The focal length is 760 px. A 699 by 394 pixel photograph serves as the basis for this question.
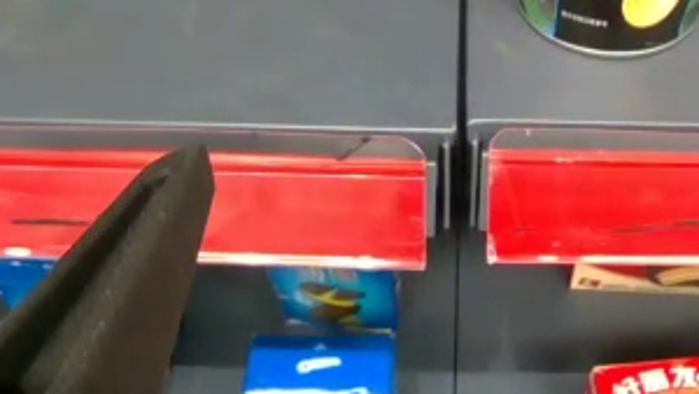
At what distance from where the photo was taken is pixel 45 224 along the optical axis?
275 mm

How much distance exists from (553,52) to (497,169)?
2.02 inches

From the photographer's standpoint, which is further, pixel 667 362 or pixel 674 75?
pixel 667 362

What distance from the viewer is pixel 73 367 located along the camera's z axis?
8.4 cm

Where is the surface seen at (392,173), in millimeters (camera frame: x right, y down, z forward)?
(14, -8, 247)

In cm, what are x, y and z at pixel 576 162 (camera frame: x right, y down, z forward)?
(7.3, -1.2, 23.9)

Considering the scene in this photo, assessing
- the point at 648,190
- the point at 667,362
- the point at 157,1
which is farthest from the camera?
the point at 667,362

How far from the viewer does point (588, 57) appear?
26.1cm

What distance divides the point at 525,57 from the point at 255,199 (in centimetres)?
10.5

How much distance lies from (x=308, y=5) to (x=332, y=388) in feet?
0.904

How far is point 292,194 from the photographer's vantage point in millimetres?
255

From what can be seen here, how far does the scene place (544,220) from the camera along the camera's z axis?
250 mm

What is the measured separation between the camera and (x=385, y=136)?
0.820 feet

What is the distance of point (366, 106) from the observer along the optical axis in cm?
25.8

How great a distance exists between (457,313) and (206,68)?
1.316ft

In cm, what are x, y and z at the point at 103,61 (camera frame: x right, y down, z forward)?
(-8.5, -4.8, 28.3)

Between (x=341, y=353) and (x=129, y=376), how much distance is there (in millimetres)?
412

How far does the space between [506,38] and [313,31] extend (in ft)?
0.229

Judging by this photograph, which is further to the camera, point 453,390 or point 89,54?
point 453,390

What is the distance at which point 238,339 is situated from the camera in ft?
2.066

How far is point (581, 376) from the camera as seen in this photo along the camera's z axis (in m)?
0.580

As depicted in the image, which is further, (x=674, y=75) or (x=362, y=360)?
(x=362, y=360)

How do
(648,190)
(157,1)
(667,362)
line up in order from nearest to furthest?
(648,190) → (157,1) → (667,362)
